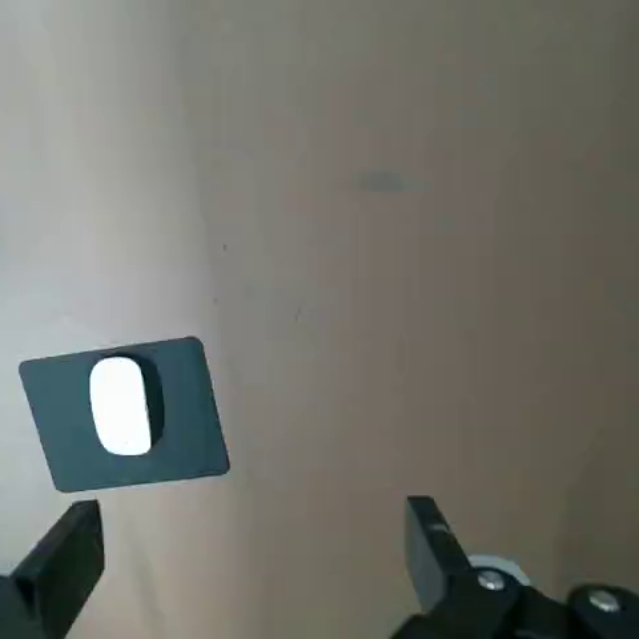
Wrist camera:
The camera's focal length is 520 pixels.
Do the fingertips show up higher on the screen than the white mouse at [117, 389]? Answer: no
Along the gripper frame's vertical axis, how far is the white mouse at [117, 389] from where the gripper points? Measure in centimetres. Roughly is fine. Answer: 6 down
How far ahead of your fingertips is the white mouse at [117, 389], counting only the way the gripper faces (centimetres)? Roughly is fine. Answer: 38
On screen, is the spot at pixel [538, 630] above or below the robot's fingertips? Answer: below
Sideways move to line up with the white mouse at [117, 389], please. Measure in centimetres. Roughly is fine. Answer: 17 left
